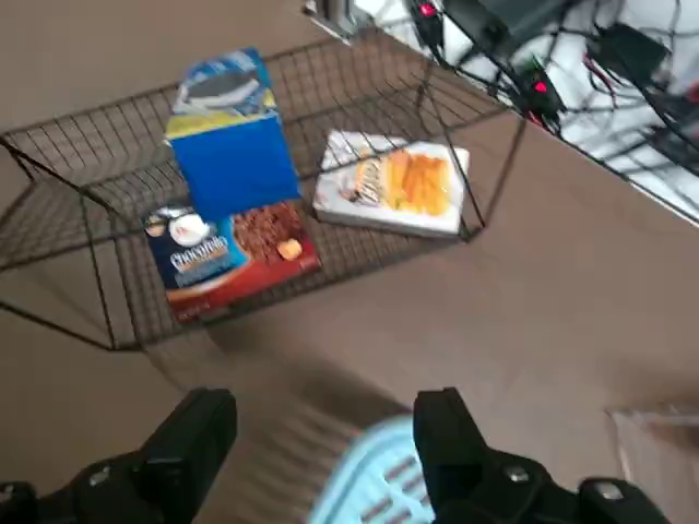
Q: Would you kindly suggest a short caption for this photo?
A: Robot gripper facing packaged goods in a wire basket
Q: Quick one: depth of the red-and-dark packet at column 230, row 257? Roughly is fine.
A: 431 mm
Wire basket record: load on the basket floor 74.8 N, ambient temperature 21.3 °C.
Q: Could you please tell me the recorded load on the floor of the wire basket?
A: The recorded load on the basket floor is 74.8 N.
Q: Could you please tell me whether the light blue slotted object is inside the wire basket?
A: No, the light blue slotted object is outside the wire basket.
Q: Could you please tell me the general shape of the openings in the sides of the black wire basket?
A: Rectangular
